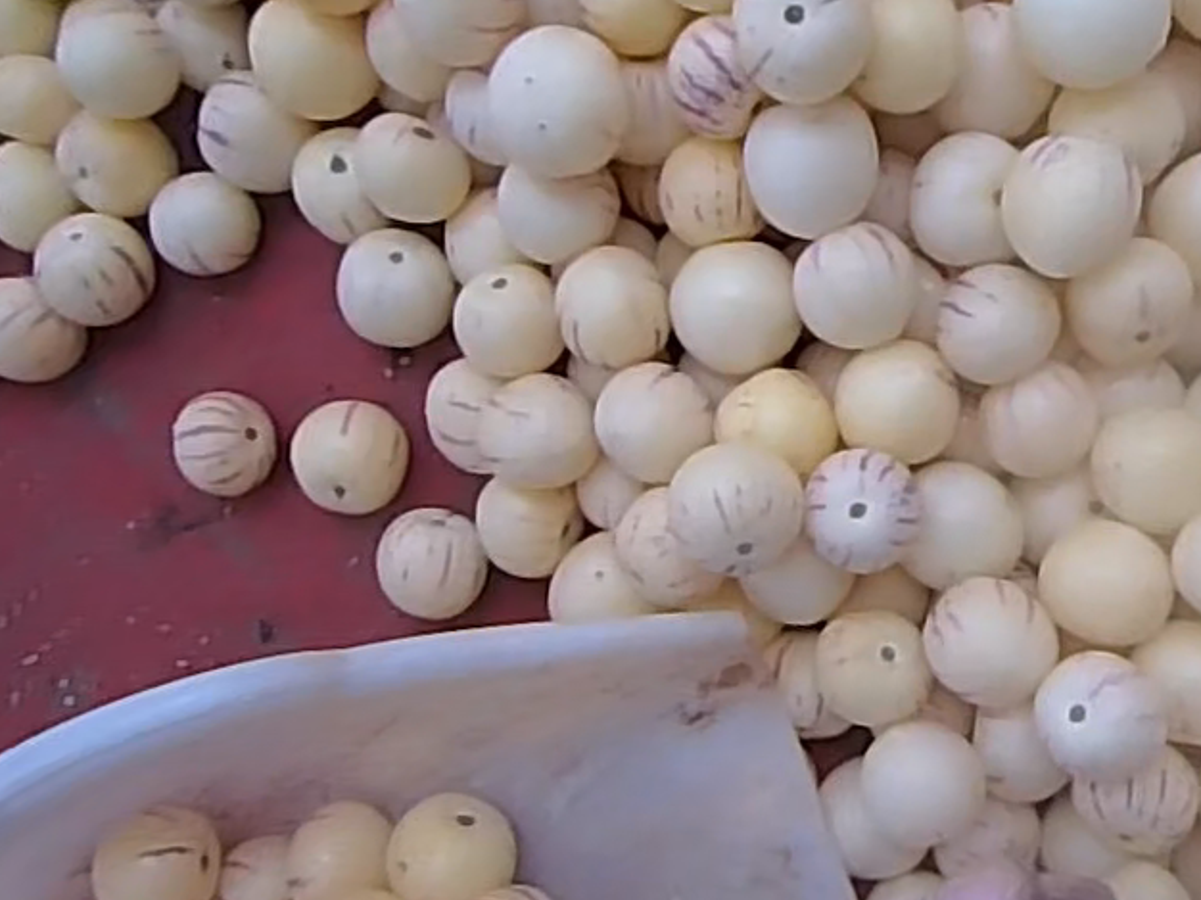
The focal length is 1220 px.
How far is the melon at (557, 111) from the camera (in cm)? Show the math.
Edge pixels: (557, 24), (557, 179)
True size: about 5.9 cm
Apparent size = 179 - 24 = 155 px
Distance = focal length * true size / apparent size = 1220 * 5.9 / 155 = 46.4 cm
